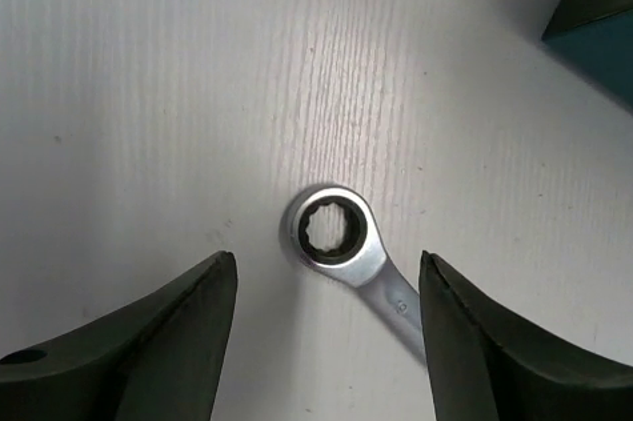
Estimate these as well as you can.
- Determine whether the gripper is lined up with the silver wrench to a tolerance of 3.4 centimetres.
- Nope
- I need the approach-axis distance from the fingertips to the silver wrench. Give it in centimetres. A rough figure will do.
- 4 centimetres
